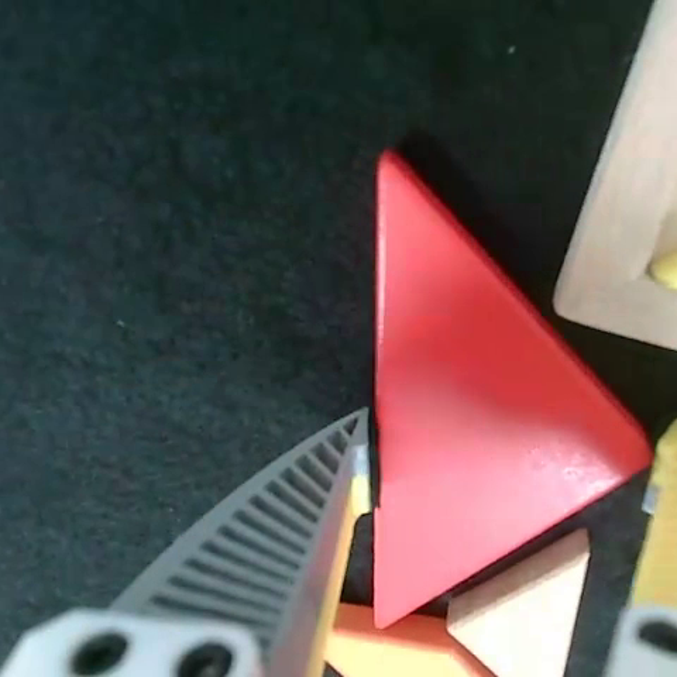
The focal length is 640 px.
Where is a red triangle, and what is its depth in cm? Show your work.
Pixel: (457, 397)
Edge pixels: (373, 389), (608, 391)
Size in pixels = sqrt((608 - 373)**2 + (391 - 389)**2) = 235 px
Physical size ~ 3.9 cm
Distance = focal length * physical size / size in pixels = 640 * 3.9 / 235 = 10.6 cm
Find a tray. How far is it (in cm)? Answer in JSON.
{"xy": [612, 270], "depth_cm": 9.6}
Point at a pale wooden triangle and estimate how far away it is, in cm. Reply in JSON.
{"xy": [528, 608], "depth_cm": 12.5}
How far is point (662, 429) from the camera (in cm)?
11.0
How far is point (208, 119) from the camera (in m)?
0.10
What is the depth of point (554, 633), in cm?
12.7
